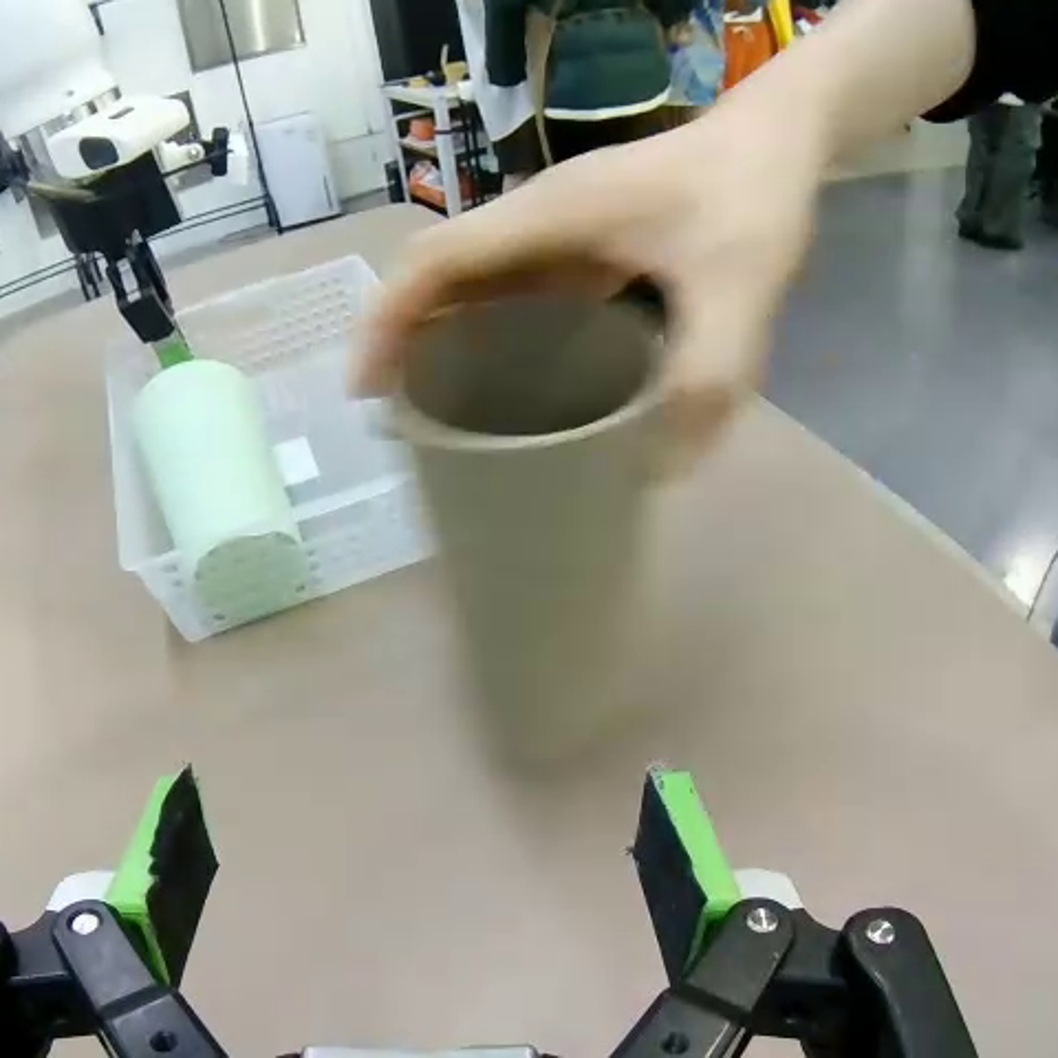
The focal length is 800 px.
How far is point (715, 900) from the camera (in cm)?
9.4
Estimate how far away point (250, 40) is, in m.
3.21
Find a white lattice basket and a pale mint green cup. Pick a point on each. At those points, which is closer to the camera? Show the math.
White lattice basket: pixel (318, 311), depth ≈ 61.6 cm
Pale mint green cup: pixel (219, 472), depth ≈ 42.6 cm
Comparison: 42.6 < 61.6
Answer: pale mint green cup
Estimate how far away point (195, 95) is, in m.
3.28
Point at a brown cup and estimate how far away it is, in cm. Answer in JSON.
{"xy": [536, 554], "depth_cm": 23.0}
